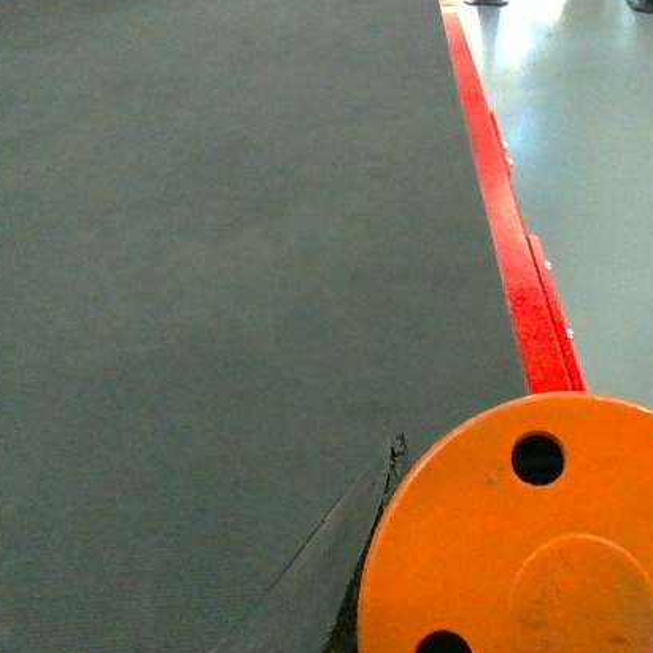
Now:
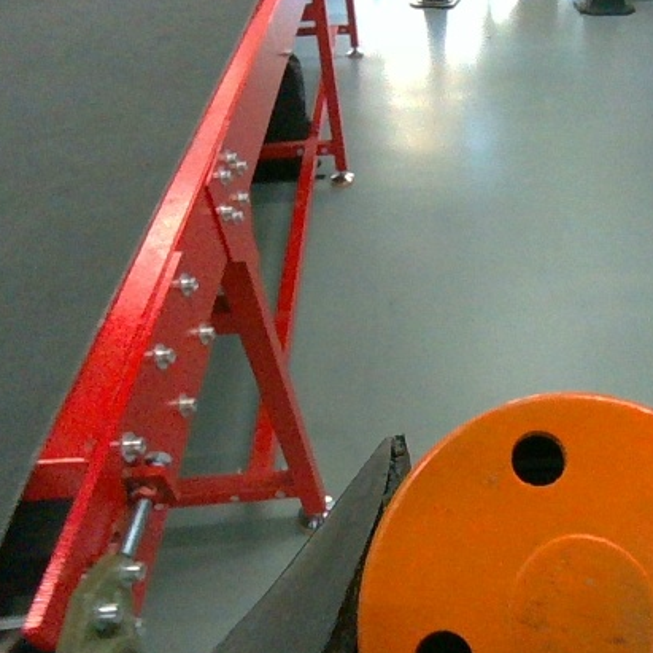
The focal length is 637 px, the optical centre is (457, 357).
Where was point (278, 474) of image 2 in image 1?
hidden
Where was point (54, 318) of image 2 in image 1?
[463, 297]
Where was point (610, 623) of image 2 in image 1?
on the gripper
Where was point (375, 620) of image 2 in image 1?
moved
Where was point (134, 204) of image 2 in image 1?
[458, 189]
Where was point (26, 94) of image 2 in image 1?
[269, 83]
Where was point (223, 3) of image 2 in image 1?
out of view
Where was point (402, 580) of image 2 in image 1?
moved
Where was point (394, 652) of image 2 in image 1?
moved
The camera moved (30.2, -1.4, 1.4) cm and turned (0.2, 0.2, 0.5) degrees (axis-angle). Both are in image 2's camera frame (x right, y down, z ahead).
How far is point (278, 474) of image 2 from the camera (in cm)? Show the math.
Match in image 1: hidden, so can't triangulate
Depth ≈ 117.6 cm
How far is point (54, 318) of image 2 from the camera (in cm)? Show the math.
Match in image 1: (463, 297)
Lens distortion: small
Without the rotation = (463, 297) rotated by (-0.2, -0.2, -0.5) degrees = (460, 299)
Parallax in x = 460 − 54 = 406 px
Pixels from centre = 460 − 457 = 3 px
Depth = (focal length × move right − pixels from centre × move ahead) / parallax = (637 × 30.2 − 3 × 1.4) / 406 = (19237.4 − 4.2) / 406 = 19233.2 / 406 = 47.4 cm
